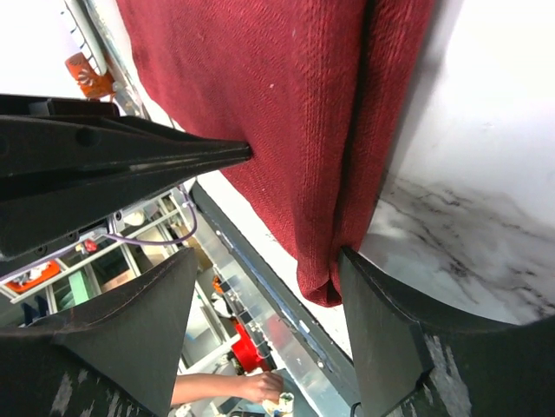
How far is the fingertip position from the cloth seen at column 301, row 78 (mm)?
roughly 83 millimetres
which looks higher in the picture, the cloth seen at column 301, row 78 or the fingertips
the cloth seen at column 301, row 78
